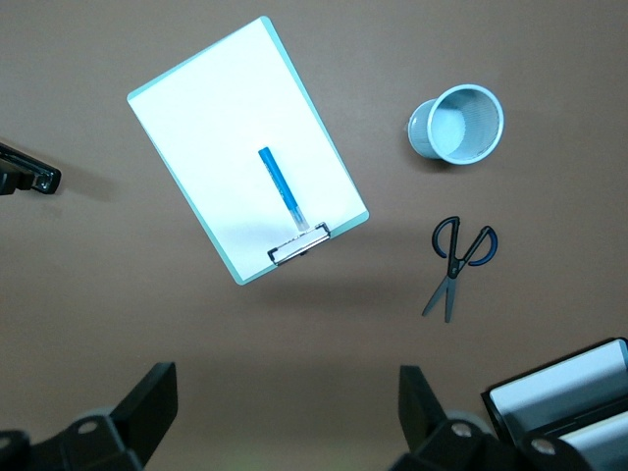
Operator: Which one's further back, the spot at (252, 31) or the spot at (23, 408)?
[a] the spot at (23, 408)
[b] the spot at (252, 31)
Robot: a
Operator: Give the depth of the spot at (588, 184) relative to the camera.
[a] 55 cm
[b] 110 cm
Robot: a
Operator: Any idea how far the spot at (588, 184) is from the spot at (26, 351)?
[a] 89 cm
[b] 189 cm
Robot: a
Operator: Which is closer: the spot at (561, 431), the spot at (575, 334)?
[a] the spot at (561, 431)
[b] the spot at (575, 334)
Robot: a
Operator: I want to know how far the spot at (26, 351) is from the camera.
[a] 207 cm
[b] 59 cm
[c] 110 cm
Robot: b
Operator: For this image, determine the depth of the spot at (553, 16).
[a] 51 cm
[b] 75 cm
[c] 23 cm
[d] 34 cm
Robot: a
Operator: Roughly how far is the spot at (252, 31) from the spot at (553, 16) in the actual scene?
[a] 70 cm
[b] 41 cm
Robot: b
